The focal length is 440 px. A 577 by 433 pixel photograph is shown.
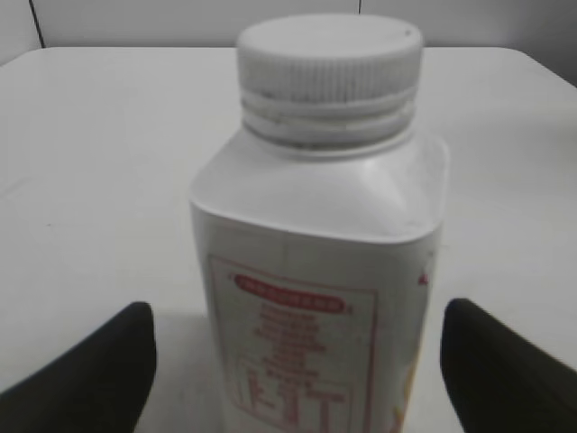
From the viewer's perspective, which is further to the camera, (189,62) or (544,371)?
(189,62)

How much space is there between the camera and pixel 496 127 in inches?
13.92

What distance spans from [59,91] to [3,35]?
145 millimetres

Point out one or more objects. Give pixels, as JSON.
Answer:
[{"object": "bottle", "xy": [320, 271]}]

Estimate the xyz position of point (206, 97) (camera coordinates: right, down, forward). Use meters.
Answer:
(-0.079, -0.098, 0.410)

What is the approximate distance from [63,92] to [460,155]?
35.1 centimetres

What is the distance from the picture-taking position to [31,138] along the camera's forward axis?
0.343 m

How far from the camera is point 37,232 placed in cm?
25.2

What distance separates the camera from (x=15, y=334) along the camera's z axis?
19.5 cm

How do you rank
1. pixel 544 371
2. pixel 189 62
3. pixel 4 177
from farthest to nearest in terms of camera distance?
pixel 189 62 > pixel 4 177 > pixel 544 371

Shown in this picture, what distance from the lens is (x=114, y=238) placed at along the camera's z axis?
9.71 inches

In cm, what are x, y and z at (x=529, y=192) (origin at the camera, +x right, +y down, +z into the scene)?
(15.1, -0.7, 28.2)

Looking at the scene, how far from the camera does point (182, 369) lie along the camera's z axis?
182mm

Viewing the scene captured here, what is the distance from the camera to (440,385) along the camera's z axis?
0.175 meters

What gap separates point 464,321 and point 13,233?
0.810 feet

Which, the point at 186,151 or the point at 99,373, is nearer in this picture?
the point at 99,373

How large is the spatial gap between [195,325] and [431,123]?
251mm

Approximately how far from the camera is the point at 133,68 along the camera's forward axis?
466 millimetres
